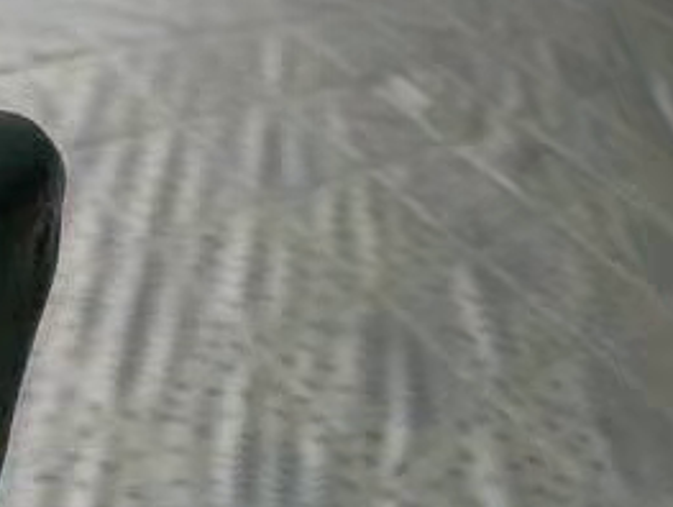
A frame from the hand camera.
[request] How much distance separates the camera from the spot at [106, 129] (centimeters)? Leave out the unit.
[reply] 69.1
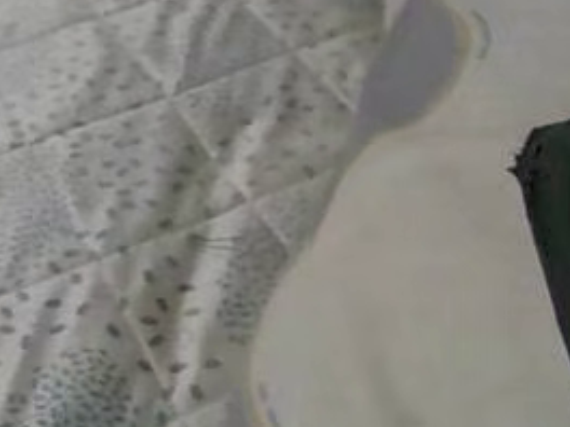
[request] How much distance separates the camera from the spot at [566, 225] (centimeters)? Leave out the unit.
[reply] 10.1
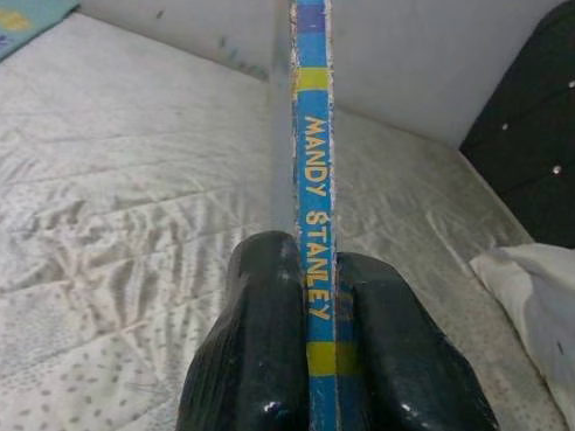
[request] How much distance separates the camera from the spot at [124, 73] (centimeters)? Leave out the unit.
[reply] 106.7
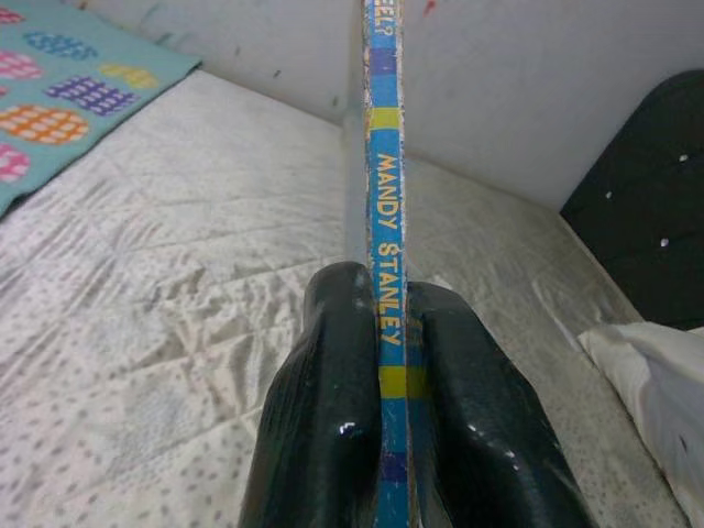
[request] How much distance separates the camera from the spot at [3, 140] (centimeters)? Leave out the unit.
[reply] 66.0
